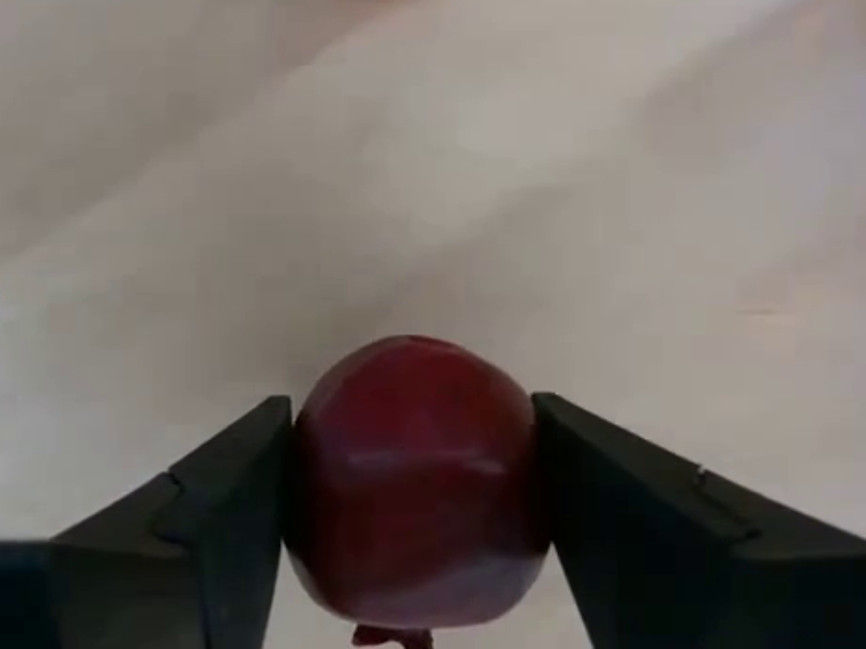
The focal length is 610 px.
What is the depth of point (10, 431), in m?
0.126
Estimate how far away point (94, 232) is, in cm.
12.2
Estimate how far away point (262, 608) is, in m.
0.084
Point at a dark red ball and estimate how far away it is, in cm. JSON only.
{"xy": [416, 479], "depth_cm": 8.5}
